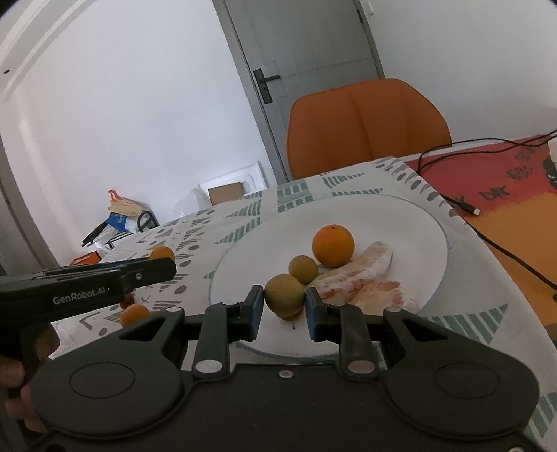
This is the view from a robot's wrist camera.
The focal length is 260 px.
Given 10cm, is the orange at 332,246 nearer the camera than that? No.
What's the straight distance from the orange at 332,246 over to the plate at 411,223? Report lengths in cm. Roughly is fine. 8cm.
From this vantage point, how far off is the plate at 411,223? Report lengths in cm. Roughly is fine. 22cm.
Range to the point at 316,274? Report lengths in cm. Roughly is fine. 23cm.
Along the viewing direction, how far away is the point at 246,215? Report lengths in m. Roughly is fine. 0.43m.
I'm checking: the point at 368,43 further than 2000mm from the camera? No.
